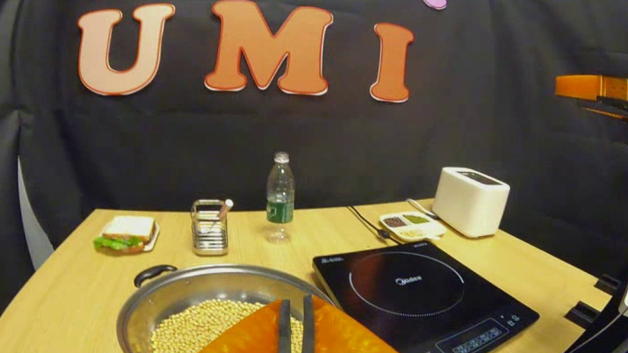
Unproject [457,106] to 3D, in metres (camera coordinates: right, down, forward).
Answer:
(0.566, -0.298, 0.999)

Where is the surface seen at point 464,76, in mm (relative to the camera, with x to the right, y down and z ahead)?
(575, -410, 918)

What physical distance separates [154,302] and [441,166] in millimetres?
1078

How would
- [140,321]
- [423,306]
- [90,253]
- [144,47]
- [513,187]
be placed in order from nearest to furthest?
[140,321] → [423,306] → [90,253] → [144,47] → [513,187]

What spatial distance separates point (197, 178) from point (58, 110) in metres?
0.559

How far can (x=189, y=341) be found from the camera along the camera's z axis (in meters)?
0.310

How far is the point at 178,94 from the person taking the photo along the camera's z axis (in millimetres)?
740

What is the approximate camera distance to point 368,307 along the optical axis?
38.3 cm

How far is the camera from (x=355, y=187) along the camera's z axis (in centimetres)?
101.4

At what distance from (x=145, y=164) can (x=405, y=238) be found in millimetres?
780

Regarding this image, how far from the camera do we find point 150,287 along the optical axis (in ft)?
1.101

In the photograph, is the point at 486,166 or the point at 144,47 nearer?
the point at 144,47

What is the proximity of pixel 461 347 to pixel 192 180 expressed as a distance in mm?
850

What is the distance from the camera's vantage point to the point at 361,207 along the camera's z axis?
0.895 meters

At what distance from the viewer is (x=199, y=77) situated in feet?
2.429

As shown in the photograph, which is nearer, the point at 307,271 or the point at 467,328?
the point at 467,328

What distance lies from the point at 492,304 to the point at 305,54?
2.790ft

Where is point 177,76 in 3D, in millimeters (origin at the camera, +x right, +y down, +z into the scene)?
(-393, -325, 719)

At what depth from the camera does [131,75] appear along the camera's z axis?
672mm

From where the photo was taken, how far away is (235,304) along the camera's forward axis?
0.397m

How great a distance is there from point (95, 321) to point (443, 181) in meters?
0.893

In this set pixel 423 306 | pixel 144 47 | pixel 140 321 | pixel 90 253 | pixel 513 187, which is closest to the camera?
pixel 140 321

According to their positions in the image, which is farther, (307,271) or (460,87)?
(460,87)
